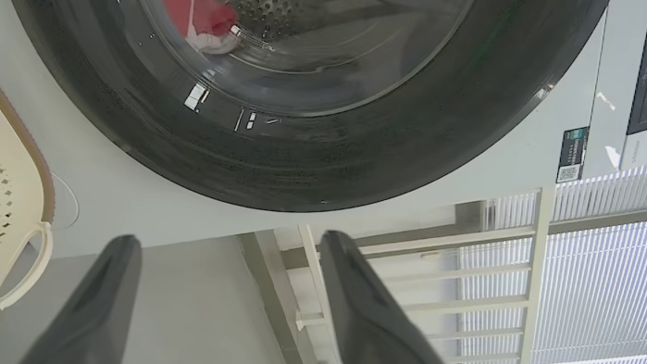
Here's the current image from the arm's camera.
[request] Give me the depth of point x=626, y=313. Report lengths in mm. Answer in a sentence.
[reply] In this image, the depth of point x=626, y=313 is roughly 2129 millimeters.
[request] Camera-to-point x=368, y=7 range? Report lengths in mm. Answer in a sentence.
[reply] The depth at point x=368, y=7 is 458 millimeters.
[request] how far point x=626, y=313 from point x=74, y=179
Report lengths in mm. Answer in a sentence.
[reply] The distance of point x=626, y=313 from point x=74, y=179 is about 2353 millimeters.
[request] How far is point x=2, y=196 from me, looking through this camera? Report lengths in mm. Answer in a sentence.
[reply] In camera coordinates, point x=2, y=196 has a depth of 462 millimeters.
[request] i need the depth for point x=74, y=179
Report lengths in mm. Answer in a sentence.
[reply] Relative to the camera, point x=74, y=179 sits at a depth of 507 millimeters.
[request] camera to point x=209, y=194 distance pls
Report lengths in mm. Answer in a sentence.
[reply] The camera's distance to point x=209, y=194 comes out to 473 millimeters.
